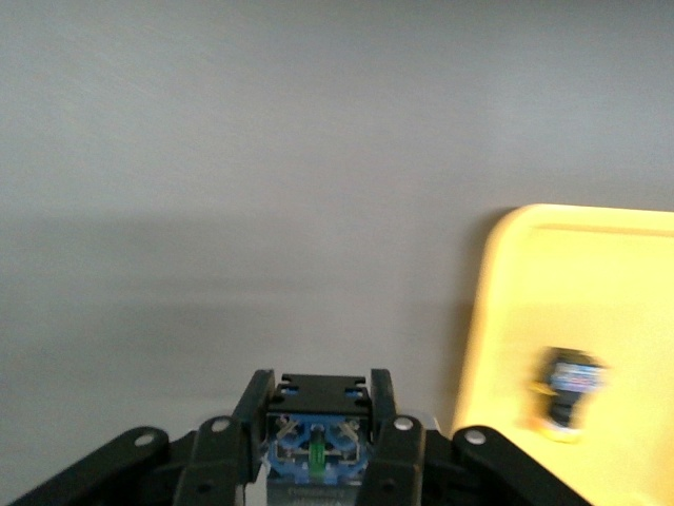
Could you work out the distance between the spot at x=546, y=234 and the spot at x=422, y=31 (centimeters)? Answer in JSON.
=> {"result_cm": 18.2}
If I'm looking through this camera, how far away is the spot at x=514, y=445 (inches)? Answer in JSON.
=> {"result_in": 4.2}
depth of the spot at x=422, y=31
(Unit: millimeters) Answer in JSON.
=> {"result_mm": 286}
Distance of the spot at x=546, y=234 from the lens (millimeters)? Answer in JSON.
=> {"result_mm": 326}
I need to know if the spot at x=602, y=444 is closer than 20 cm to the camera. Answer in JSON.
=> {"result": false}
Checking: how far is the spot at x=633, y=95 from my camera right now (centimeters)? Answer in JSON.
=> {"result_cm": 30.1}
